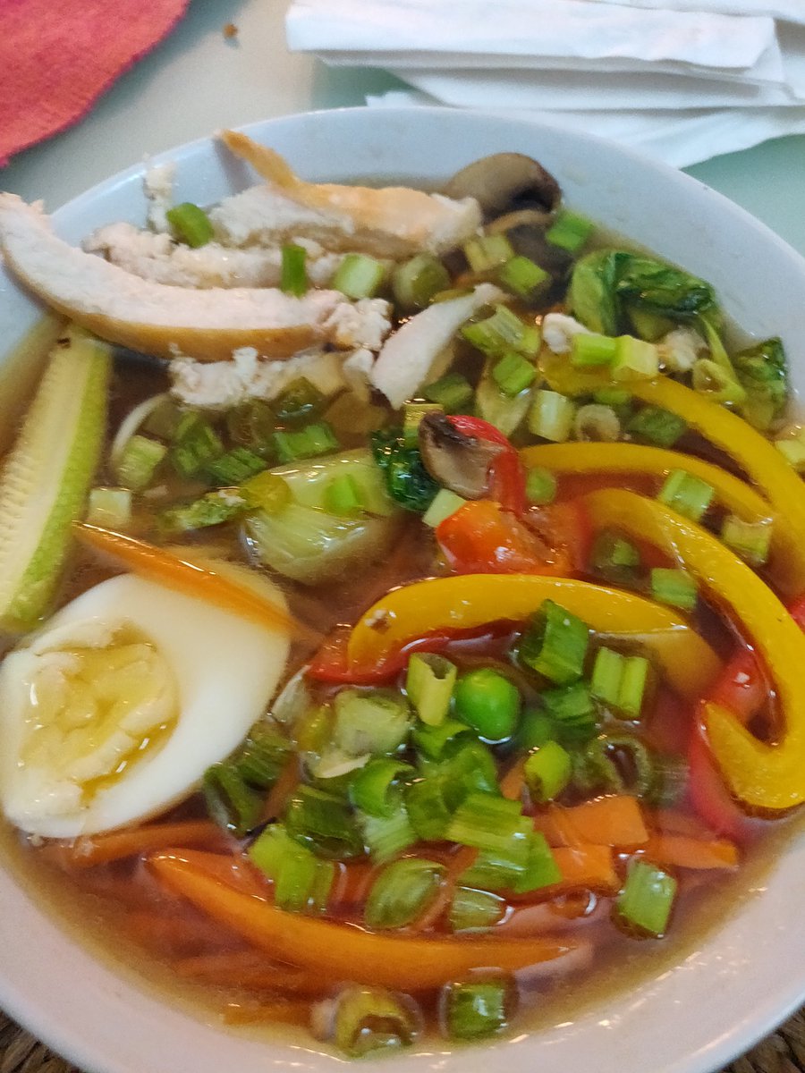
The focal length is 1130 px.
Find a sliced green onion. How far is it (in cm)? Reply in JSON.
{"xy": [292, 871], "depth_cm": 17.3}
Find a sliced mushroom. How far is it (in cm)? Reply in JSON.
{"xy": [505, 184], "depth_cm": 23.5}
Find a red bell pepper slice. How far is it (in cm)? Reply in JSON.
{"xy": [500, 465], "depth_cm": 20.4}
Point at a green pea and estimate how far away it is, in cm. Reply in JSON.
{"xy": [487, 703], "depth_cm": 18.0}
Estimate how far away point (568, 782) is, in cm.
18.1
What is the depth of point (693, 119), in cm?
25.0
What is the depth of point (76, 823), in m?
0.180
